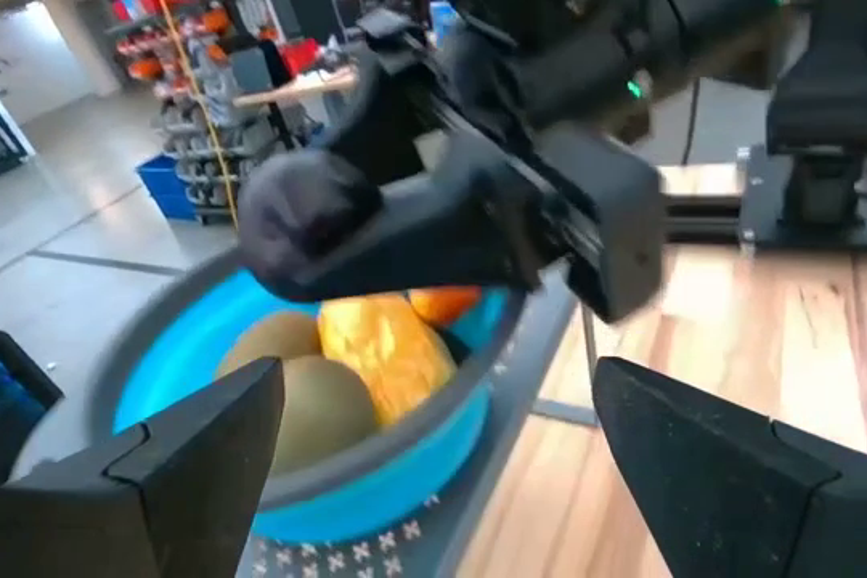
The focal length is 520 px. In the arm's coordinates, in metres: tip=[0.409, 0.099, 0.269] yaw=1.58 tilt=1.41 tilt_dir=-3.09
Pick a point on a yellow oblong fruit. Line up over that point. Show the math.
Yellow oblong fruit: at (384, 357)
Where the gripper would land: below the image
Error right in the image ~ -0.031 m
Error up in the image ~ 0.097 m
Image right, in the arm's axes = (cos(yaw), sin(yaw)) = (cos(1.58), sin(1.58)) = (-0.009, 1.000)
Image up, in the arm's axes = (-sin(yaw), cos(yaw)) = (-1.000, -0.009)
Move = error right * image right + error up * image up = -0.031 * (-0.009, 1.000) + 0.097 * (-1.000, -0.009) = (-0.097, -0.032) m
New position = tip + move = (0.409, 0.099) + (-0.097, -0.032) = (0.312, 0.067) m
Length of the move = sqrt((-0.097)**2 + (-0.032)**2) = 0.102 m
Lined up already (within 0.02 m)? 0.102 >= 0.02, so no
